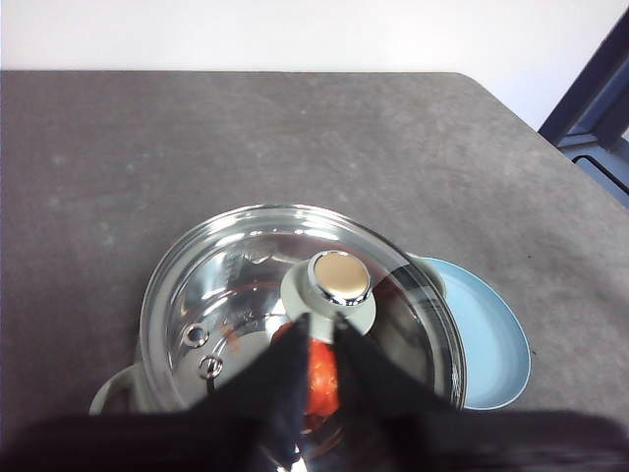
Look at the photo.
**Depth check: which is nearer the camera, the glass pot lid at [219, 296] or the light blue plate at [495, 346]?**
the glass pot lid

